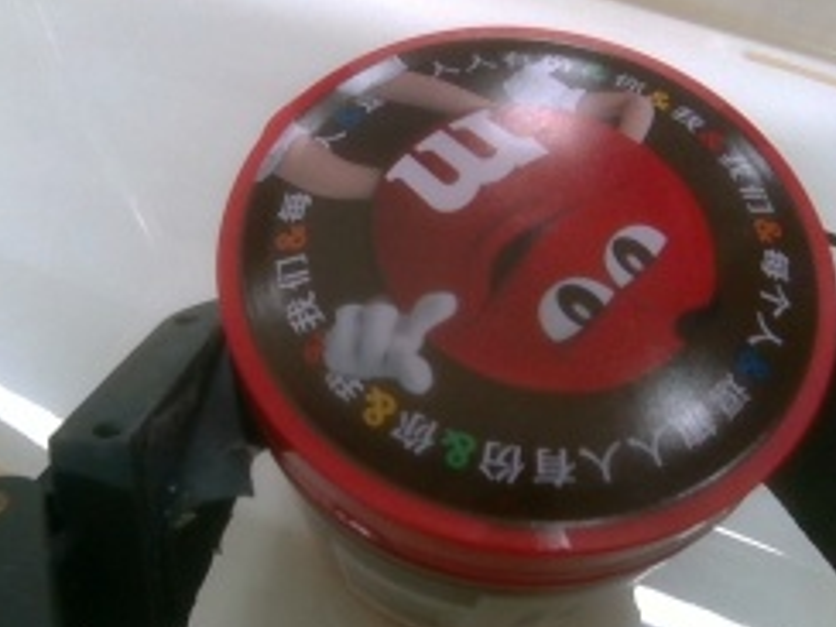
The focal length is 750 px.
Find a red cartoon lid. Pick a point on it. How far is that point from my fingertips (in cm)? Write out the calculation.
Where the fingertips would meet: at (492, 334), depth ≈ 11.2 cm
Red cartoon lid: at (529, 292), depth ≈ 7.2 cm
Ahead = object depth - fingertip depth = 7.2 - 11.2 = -4.0 cm
Right of the fingertips ≈ 0.0 cm
Down from the fingertips ≈ -0.6 cm
Straight-line distance = sqrt(ahead^2 + right^2 + down^2) = sqrt((-4.0)^2 + 0.0^2 + (-0.6)^2) = 4.0 cm
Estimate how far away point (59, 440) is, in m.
0.066
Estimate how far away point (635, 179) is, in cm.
7.8
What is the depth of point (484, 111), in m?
0.081
